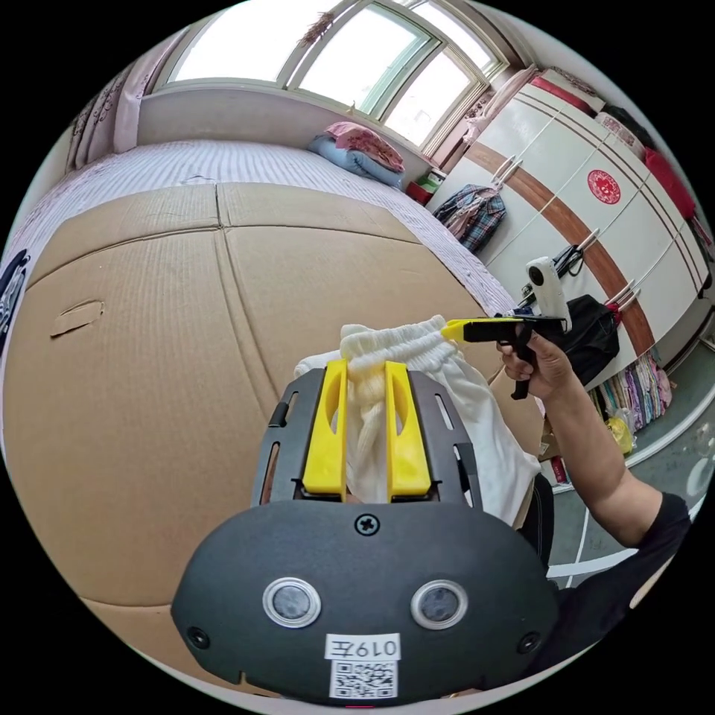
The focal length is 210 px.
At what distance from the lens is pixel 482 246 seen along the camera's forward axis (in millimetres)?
1993

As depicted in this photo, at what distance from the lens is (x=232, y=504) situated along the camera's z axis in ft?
0.56

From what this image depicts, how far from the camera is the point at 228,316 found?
0.908 feet

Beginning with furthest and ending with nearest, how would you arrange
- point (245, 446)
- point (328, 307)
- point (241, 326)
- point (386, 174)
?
point (386, 174) → point (328, 307) → point (241, 326) → point (245, 446)

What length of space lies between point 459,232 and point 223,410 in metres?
2.64

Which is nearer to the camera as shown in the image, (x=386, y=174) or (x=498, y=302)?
(x=498, y=302)

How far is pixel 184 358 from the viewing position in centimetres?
21.7

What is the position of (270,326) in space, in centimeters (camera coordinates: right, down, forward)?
(-13.8, -5.5, 30.3)

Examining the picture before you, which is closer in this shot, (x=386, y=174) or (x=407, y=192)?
(x=386, y=174)

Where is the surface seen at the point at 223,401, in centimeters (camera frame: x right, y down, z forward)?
(-16.6, 4.7, 22.1)

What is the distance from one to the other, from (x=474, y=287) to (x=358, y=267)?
0.80 meters

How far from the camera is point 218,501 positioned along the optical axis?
0.16m

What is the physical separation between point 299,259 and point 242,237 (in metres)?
0.15

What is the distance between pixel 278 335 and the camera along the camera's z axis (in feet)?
0.99

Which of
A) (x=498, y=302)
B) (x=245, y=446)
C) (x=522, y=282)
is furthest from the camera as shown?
(x=522, y=282)

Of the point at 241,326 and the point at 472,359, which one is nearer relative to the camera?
the point at 241,326

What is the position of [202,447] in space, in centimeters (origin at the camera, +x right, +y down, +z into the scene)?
(-17.6, 9.5, 18.3)

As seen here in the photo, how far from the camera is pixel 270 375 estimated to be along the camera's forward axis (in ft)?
0.87

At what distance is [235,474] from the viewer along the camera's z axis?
0.19 metres

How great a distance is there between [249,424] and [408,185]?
3412mm

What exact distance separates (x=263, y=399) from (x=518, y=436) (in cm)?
63.2

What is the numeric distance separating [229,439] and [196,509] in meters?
0.09

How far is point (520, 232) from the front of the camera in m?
1.65
